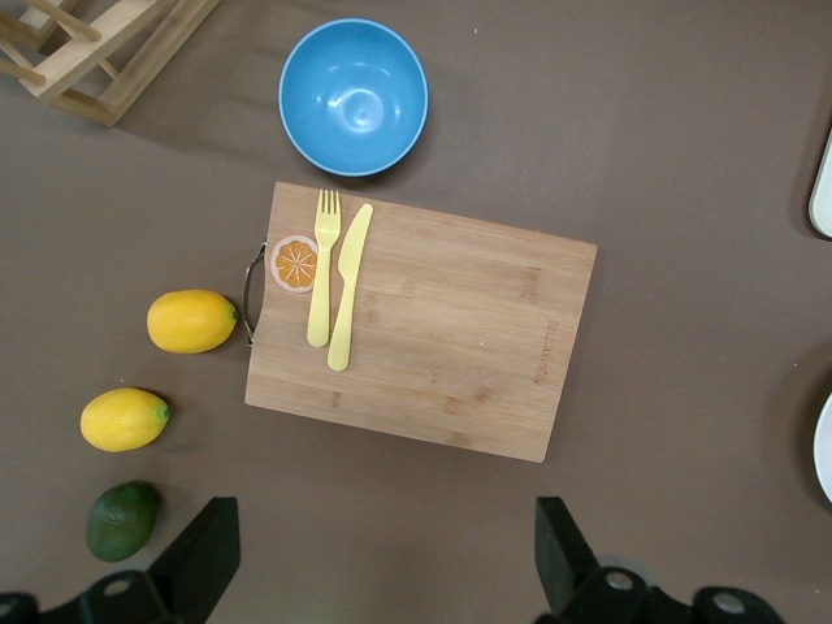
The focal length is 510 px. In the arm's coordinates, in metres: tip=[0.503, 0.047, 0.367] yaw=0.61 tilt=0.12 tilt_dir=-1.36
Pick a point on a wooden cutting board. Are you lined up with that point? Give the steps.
Wooden cutting board: pixel (469, 304)
Spot straight below the gripper: (425, 310)
Error right in the image ≈ 0.044 m
Error up in the image ≈ 0.004 m
Image right, in the arm's axes = (cos(yaw), sin(yaw)) = (cos(0.61), sin(0.61)) = (0.820, 0.573)
Image up, in the arm's axes = (-sin(yaw), cos(yaw)) = (-0.573, 0.820)
Move = error right × image right + error up × image up = 0.044 × (0.820, 0.573) + 0.004 × (-0.573, 0.820) = (0.034, 0.028) m
New position = tip + move = (0.503, 0.047) + (0.034, 0.028) = (0.537, 0.075) m
Distance to move = √(0.034² + 0.028²) = 0.044 m
Lined up (within 0.02 m)? 0.044 ≥ 0.02, so no
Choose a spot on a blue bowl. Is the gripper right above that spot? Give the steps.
Blue bowl: pixel (354, 85)
Spot straight below the gripper: (425, 310)
Error right in the image ≈ -0.066 m
Error up in the image ≈ 0.220 m
Image right, in the arm's axes = (cos(yaw), sin(yaw)) = (cos(0.61), sin(0.61)) = (0.820, 0.573)
Image up, in the arm's axes = (-sin(yaw), cos(yaw)) = (-0.573, 0.820)
Move = error right × image right + error up × image up = -0.066 × (0.820, 0.573) + 0.220 × (-0.573, 0.820) = (-0.180, 0.143) m
New position = tip + move = (0.503, 0.047) + (-0.180, 0.143) = (0.323, 0.190) m
Distance to move = √((-0.180)² + 0.143²) = 0.230 m
Lined up (within 0.02 m)? 0.230 ≥ 0.02, so no
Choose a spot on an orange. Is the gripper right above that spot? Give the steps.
Orange: pixel (293, 254)
Spot straight below the gripper: (425, 310)
Error right in the image ≈ -0.133 m
Error up in the image ≈ 0.059 m
Image right, in the arm's axes = (cos(yaw), sin(yaw)) = (cos(0.61), sin(0.61)) = (0.820, 0.573)
Image up, in the arm's axes = (-sin(yaw), cos(yaw)) = (-0.573, 0.820)
Move = error right × image right + error up × image up = -0.133 × (0.820, 0.573) + 0.059 × (-0.573, 0.820) = (-0.143, -0.028) m
New position = tip + move = (0.503, 0.047) + (-0.143, -0.028) = (0.360, 0.019) m
Distance to move = √((-0.143)² + (-0.028)²) = 0.146 m
Lined up (within 0.02 m)? 0.146 ≥ 0.02, so no
